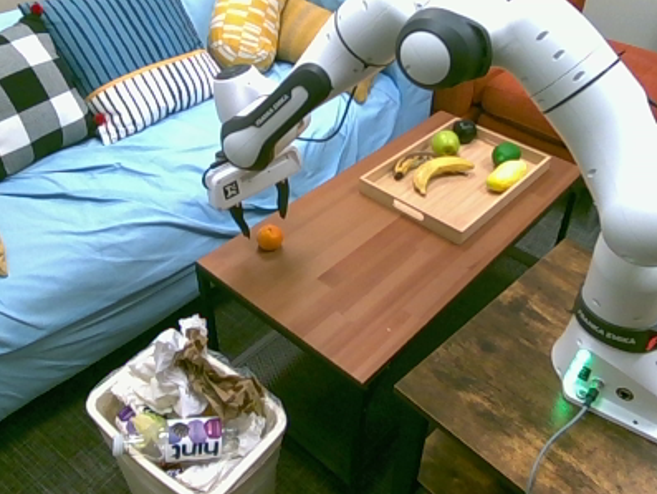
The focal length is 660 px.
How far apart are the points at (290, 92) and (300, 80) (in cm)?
2.7
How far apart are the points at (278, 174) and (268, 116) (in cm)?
29.5
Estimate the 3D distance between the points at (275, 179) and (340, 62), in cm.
40.5
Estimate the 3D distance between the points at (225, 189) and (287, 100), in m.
0.310
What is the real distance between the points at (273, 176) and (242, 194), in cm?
7.4
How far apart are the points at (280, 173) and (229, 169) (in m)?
0.117
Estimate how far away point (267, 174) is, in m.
1.280
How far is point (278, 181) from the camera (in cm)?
131.4
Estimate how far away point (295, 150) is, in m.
1.288
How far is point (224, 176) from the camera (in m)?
1.218
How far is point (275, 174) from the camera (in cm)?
129.2
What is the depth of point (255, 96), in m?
1.141
